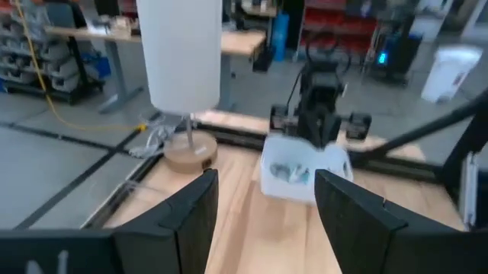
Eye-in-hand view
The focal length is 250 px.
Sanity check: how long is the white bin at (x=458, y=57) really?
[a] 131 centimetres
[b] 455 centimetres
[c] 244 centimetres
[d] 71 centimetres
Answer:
d
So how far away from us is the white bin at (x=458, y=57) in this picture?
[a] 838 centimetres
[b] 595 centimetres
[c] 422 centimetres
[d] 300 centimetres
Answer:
d
